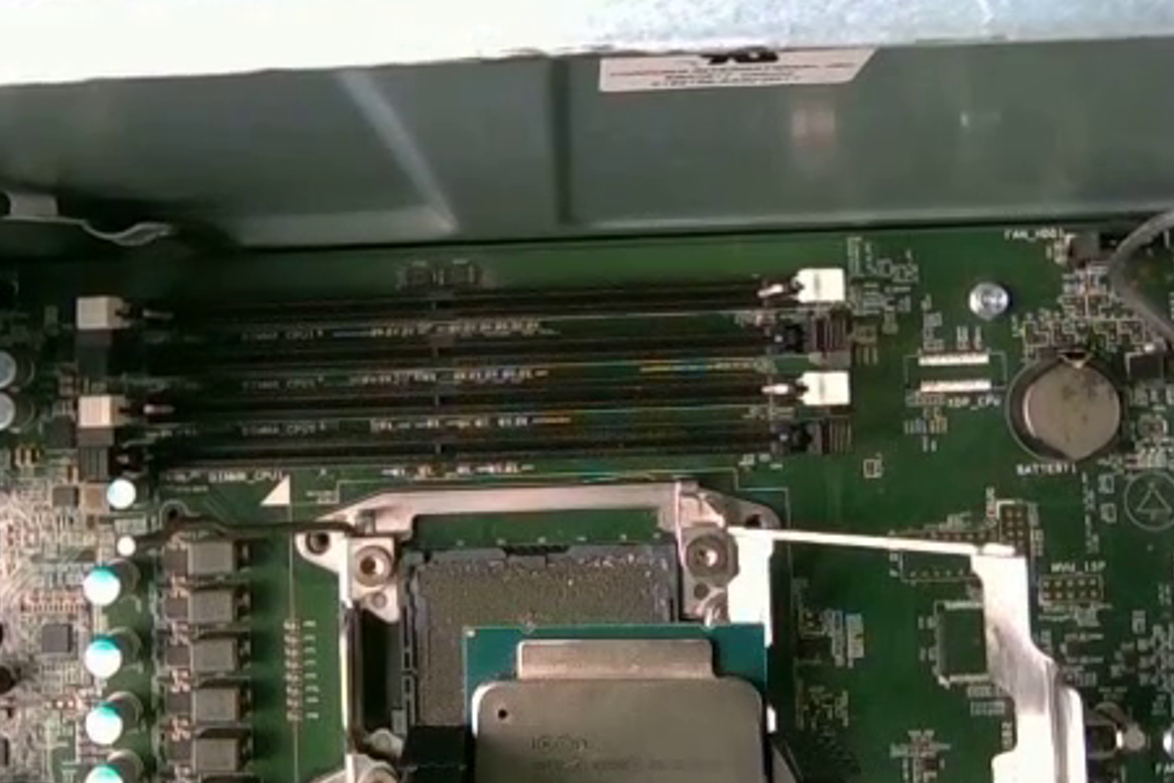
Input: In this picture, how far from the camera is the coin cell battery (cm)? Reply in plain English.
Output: I'd say 21.4 cm.
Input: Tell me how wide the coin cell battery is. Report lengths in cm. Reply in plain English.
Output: It measures about 2.3 cm.
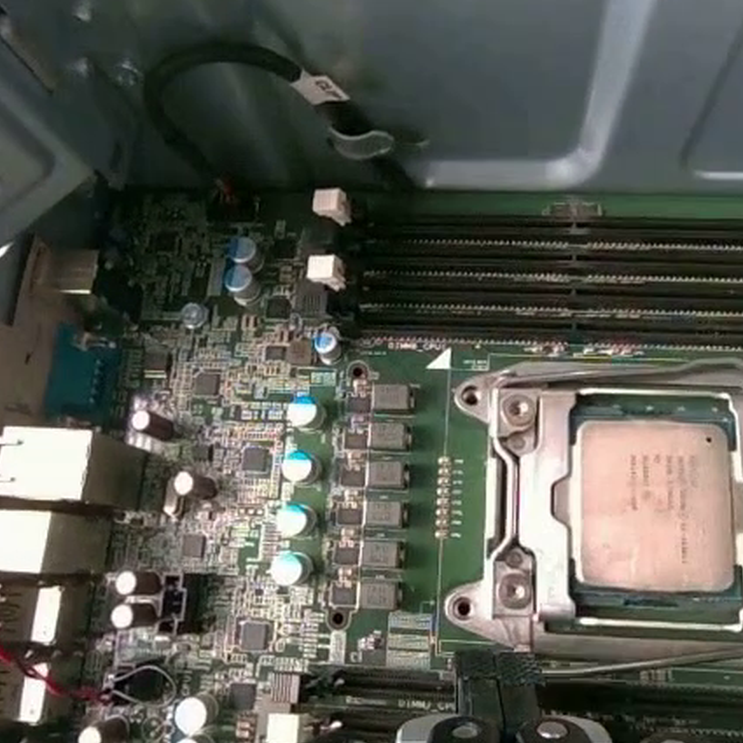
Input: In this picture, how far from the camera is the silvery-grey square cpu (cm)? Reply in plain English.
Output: I'd say 17.2 cm.
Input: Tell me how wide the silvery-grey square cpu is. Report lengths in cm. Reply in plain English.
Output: It measures about 4.0 cm.
